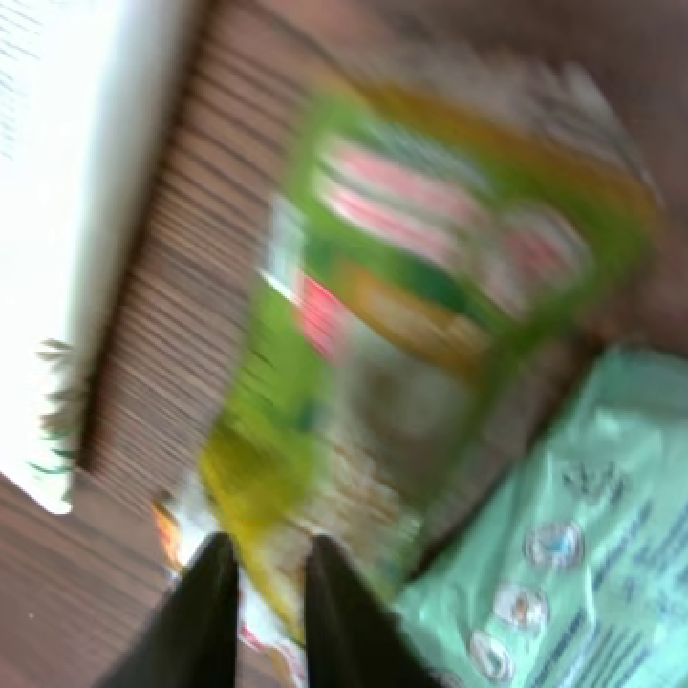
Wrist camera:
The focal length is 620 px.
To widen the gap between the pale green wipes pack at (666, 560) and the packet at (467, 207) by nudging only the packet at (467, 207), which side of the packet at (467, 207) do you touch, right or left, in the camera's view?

Right

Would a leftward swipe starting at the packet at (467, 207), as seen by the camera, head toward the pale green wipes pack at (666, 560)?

No

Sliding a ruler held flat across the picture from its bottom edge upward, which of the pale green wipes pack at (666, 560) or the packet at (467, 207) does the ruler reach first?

The pale green wipes pack

